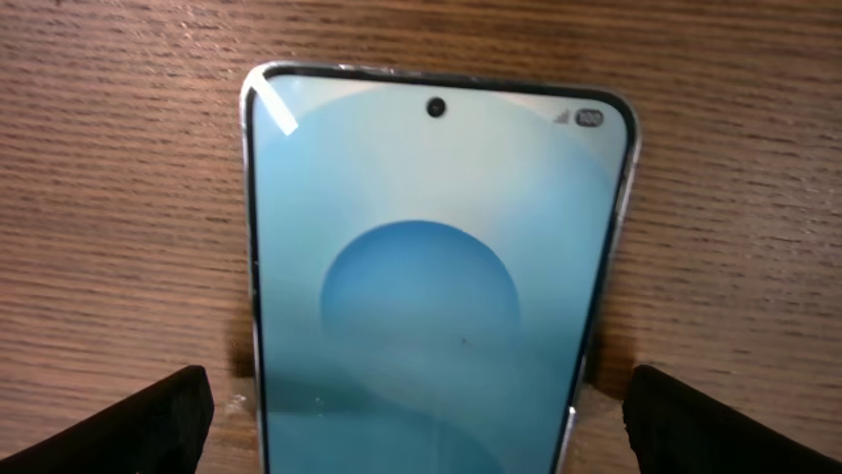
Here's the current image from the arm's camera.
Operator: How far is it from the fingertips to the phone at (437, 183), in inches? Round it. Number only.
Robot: 2
